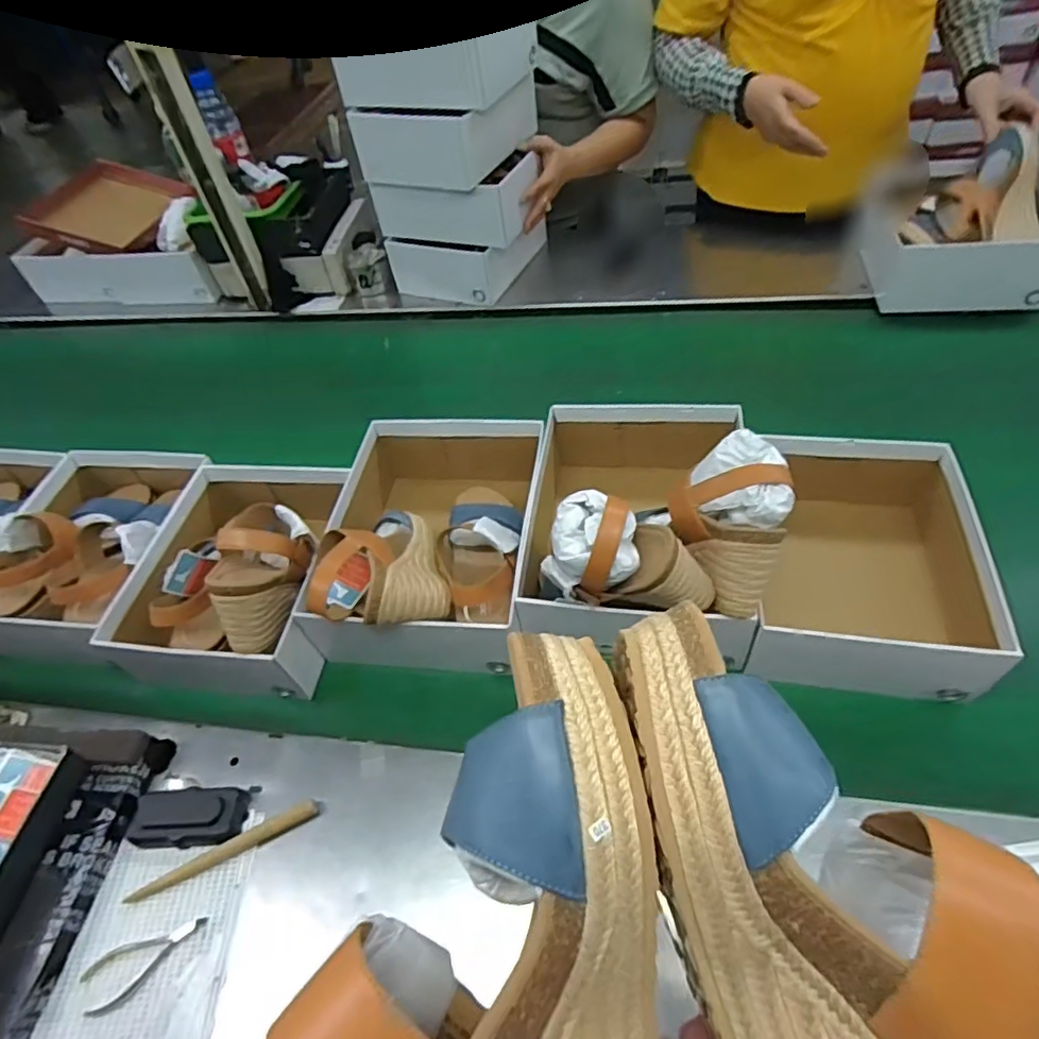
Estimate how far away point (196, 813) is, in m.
0.582
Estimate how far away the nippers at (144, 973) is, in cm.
52.7
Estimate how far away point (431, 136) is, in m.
1.004
